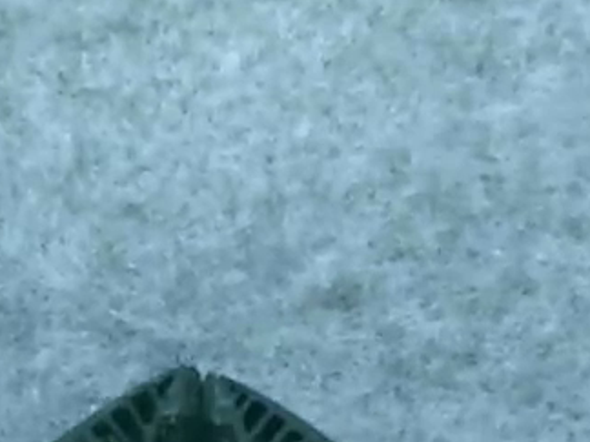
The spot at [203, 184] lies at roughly 14.9 cm from the camera.
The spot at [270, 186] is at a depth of 14.8 cm.
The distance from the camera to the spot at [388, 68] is 15.2 cm.
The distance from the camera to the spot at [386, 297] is 14.3 cm.
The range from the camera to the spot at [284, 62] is 15.4 cm.
